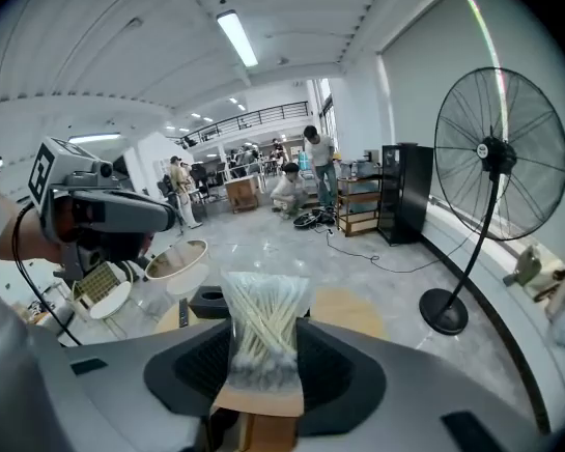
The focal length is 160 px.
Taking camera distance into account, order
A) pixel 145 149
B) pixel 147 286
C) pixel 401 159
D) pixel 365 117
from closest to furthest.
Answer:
pixel 401 159, pixel 147 286, pixel 365 117, pixel 145 149

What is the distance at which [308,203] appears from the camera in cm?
319.1

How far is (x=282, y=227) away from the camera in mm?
2538

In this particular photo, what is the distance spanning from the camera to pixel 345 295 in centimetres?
63.4

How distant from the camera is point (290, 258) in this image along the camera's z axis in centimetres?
172.9

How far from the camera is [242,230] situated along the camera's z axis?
268.7 cm

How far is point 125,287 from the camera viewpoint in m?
0.826

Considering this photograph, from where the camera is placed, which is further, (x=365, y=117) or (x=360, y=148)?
(x=360, y=148)

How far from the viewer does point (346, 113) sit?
316.3 cm

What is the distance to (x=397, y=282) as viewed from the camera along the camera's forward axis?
116.8 cm

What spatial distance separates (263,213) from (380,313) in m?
2.809

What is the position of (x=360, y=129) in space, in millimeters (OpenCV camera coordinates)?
(1550, -1925, 2768)

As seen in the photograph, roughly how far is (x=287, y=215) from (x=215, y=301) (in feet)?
7.843

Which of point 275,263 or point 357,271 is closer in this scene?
point 357,271

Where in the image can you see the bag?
(266, 314)

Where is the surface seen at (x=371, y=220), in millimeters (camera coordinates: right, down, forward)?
(1161, -88, 1941)

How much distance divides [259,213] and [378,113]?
284.9 centimetres

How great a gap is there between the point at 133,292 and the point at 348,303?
8.076ft
